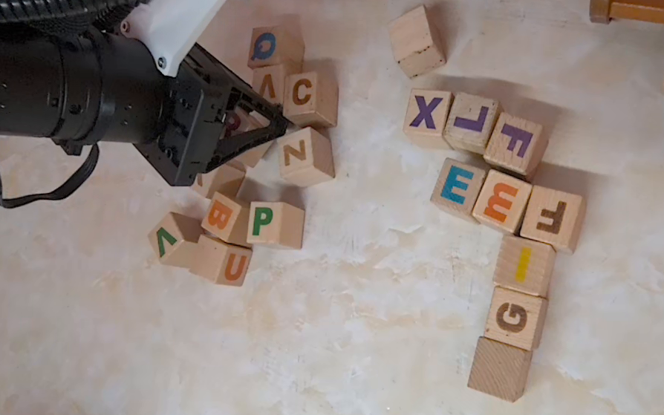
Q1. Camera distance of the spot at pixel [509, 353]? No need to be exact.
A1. Approx. 11 inches

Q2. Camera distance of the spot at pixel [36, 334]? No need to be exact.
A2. Approx. 21 inches

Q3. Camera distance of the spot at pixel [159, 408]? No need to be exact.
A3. Approx. 17 inches

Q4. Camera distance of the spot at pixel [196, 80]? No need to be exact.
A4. Approx. 12 inches

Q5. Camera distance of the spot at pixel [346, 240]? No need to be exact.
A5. Approx. 15 inches

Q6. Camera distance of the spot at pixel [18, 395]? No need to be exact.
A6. Approx. 21 inches

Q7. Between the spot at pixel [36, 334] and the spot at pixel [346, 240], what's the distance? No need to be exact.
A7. Approx. 14 inches

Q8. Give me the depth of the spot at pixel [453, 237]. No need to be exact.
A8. Approx. 13 inches

